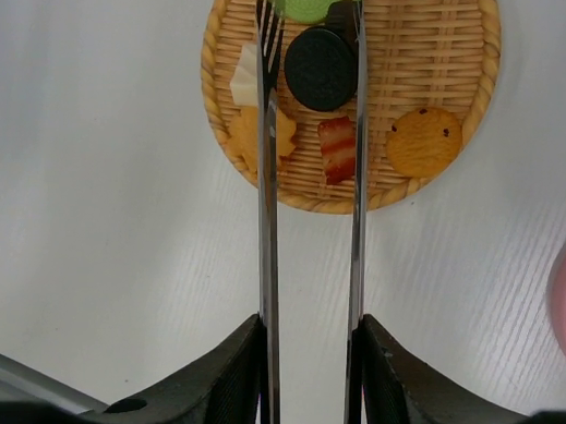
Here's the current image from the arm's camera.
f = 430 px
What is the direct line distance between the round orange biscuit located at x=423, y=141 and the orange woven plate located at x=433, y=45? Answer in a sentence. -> Measured in 3D, the distance from the round orange biscuit located at x=423, y=141 to the orange woven plate located at x=433, y=45 is 5.8 centimeters.
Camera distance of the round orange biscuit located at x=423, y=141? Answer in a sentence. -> From the lens, the round orange biscuit located at x=423, y=141 is about 23.5 centimeters away.
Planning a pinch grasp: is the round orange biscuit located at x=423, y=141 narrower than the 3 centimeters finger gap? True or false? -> false
